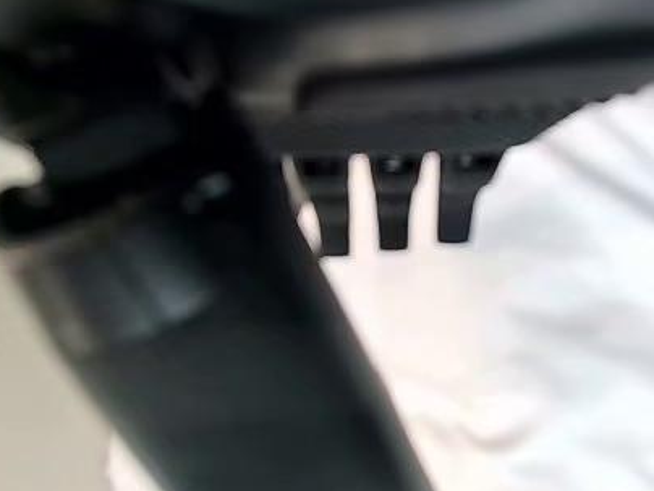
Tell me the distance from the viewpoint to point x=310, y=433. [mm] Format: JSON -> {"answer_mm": 71}
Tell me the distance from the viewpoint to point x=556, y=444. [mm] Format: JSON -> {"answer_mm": 226}
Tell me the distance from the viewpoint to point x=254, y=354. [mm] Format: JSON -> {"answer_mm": 66}
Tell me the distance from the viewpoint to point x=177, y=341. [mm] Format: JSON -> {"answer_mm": 64}
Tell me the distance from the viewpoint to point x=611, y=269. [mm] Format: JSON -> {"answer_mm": 231}
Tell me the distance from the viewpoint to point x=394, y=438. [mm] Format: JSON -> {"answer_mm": 79}
